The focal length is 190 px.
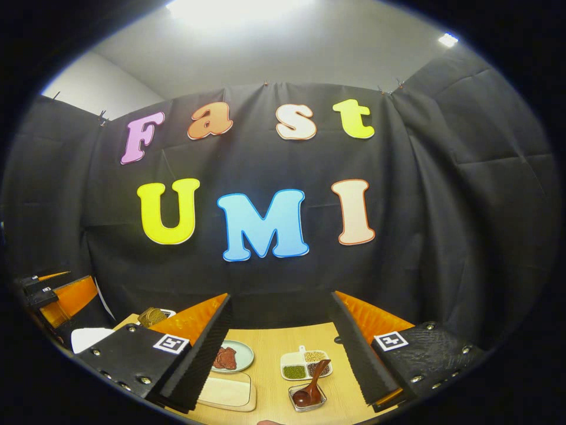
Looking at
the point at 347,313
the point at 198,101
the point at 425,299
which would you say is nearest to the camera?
the point at 347,313

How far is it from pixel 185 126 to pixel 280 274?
893 millimetres

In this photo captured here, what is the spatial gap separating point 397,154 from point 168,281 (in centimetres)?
128.3

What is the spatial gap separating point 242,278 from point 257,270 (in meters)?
0.08

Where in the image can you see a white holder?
(170, 313)

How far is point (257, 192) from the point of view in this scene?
0.74 m

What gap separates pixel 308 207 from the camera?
0.75m

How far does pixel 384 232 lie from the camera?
0.76 m

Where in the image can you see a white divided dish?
(305,365)

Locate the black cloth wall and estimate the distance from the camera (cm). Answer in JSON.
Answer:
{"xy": [431, 236], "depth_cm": 65.9}

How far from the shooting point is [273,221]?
724mm

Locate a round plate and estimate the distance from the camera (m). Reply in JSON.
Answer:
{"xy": [241, 356], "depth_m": 0.448}

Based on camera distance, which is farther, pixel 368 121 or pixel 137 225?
pixel 368 121

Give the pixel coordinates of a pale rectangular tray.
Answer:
(226,391)

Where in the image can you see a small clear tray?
(307, 398)

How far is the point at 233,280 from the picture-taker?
687mm

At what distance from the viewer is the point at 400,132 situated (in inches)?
32.58

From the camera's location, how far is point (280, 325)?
67.5 cm

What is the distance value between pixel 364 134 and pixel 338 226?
1.858 ft

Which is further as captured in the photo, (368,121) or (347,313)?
(368,121)

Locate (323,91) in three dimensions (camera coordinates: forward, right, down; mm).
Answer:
(889, 246, -822)

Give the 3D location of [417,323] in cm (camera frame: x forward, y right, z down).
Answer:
(63.7, 72.4, 65.9)

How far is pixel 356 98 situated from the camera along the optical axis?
90.1 centimetres
